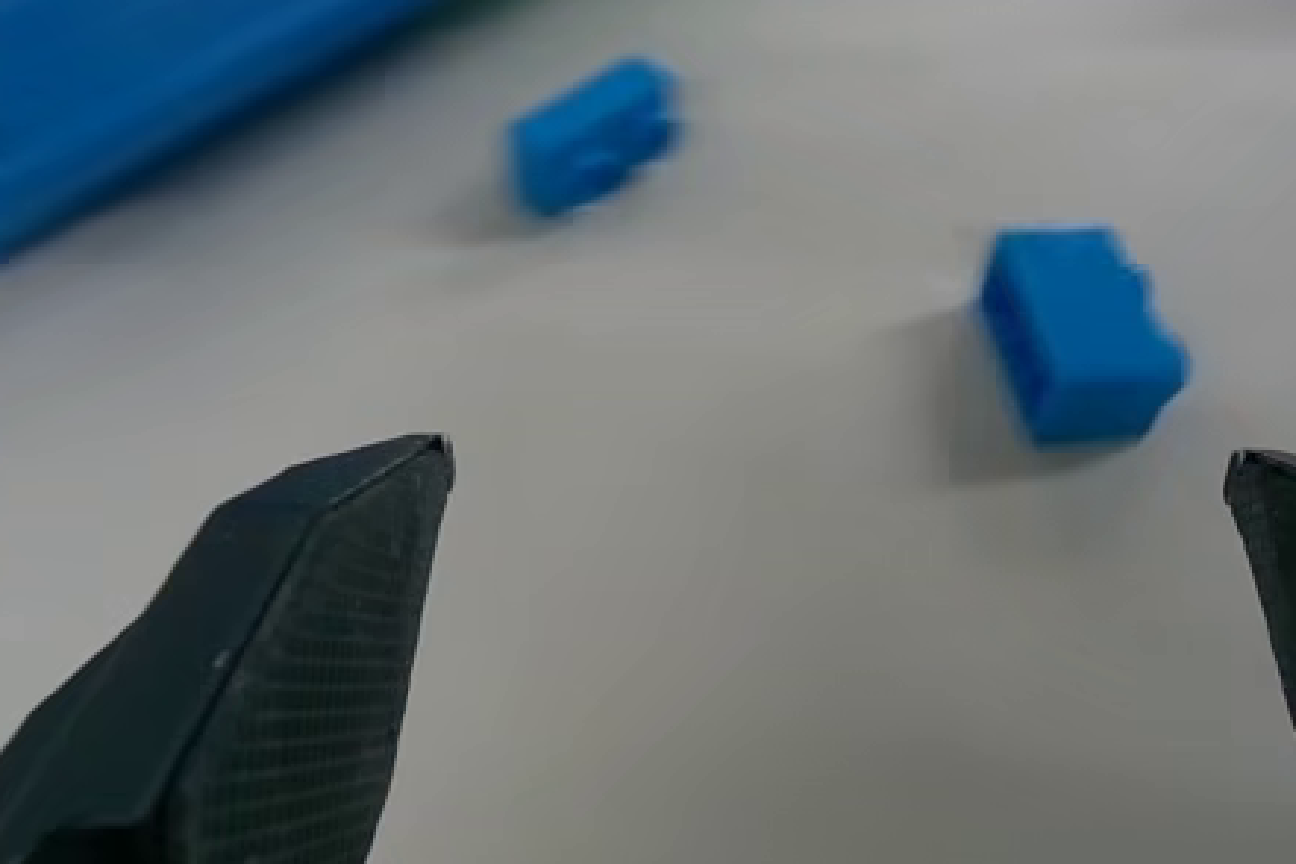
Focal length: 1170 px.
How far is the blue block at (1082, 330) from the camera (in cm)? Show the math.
Actual size ≈ 2.2 cm
Edges: (1001, 362), (1147, 306)
Size in pixels = √((1147 - 1001)² + (362 - 306)²) = 156 px
Depth = focal length × actual size / size in pixels = 1170 × 2.2 / 156 = 16.5 cm
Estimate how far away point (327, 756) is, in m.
0.072
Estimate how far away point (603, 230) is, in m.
0.191
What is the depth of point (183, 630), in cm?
6.5
